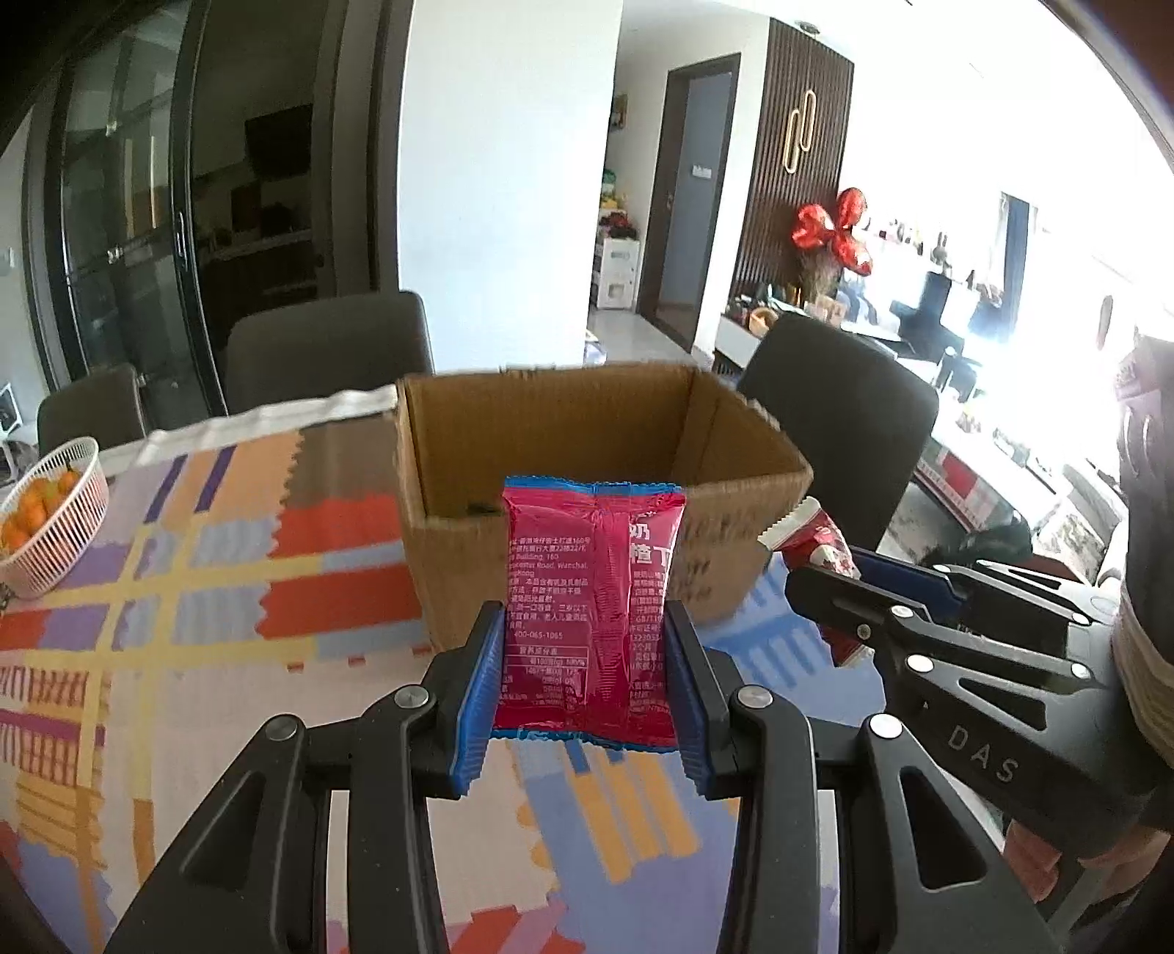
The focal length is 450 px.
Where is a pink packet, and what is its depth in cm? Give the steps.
Location: (591, 610)
Edge pixels: (506, 611), (662, 617)
Size in pixels = √((662 - 506)² + (617 - 611)²) = 156 px
Real size ≈ 4.1 cm
Depth = focal length · real size / size in pixels = 450 · 4.1 / 156 = 11.8 cm
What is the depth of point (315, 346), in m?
0.61
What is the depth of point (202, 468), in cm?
42.0
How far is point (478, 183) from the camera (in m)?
1.02
